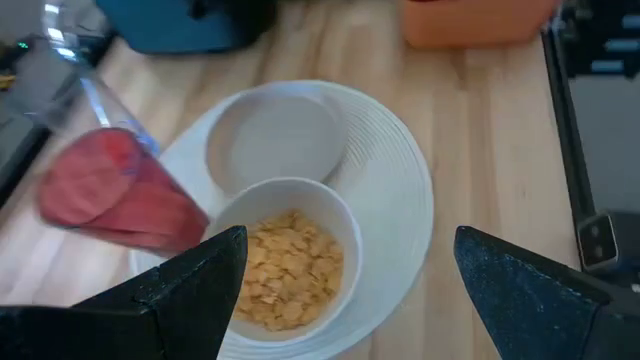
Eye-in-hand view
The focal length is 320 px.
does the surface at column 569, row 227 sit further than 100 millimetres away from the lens Yes
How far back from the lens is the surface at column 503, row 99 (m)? 0.403 metres
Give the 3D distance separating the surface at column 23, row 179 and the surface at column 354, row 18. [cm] 56.7 centimetres
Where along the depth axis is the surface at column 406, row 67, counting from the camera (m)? 0.455 metres
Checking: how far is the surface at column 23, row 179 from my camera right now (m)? 0.481 metres
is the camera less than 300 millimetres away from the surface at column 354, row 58 No
